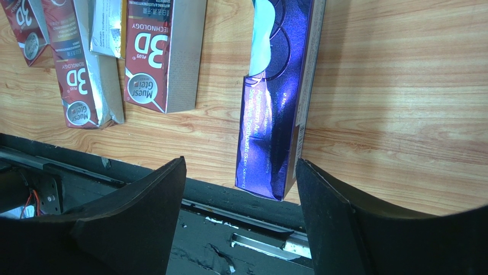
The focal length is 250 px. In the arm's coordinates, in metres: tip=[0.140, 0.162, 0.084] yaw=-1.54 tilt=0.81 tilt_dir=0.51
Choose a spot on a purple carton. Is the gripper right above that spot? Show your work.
Purple carton: pixel (278, 108)
Spot straight below the gripper: (256, 155)
Offset right in the image ~ 0.015 m
Offset up in the image ~ 0.032 m
Image right, in the arm's axes = (cos(yaw), sin(yaw)) = (cos(-1.54), sin(-1.54)) = (0.031, -1.000)
Image up, in the arm's axes = (-sin(yaw), cos(yaw)) = (1.000, 0.031)
Move = offset right * image right + offset up * image up = 0.015 * (0.031, -1.000) + 0.032 * (1.000, 0.031) = (0.032, -0.014) m
Target = tip + move = (0.140, 0.162) + (0.032, -0.014) = (0.172, 0.148) m
Distance to move = sqrt(0.032**2 + (-0.014)**2) = 0.035 m
Lined up (within 0.02 m)? 0.035 >= 0.02, so no
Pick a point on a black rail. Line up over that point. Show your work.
Black rail: pixel (246, 229)
Spot straight below the gripper: (256, 155)
Offset right in the image ~ -0.032 m
Offset up in the image ~ -0.093 m
Image right, in the arm's axes = (cos(yaw), sin(yaw)) = (cos(-1.54), sin(-1.54)) = (0.031, -1.000)
Image up, in the arm's axes = (-sin(yaw), cos(yaw)) = (1.000, 0.031)
Move = offset right * image right + offset up * image up = -0.032 * (0.031, -1.000) + (-0.093) * (1.000, 0.031) = (-0.094, 0.029) m
Target = tip + move = (0.140, 0.162) + (-0.094, 0.029) = (0.046, 0.191) m
Distance to move = sqrt((-0.094)**2 + 0.029**2) = 0.098 m
Lined up to begin with (within 0.02 m)? 0.098 >= 0.02, so no
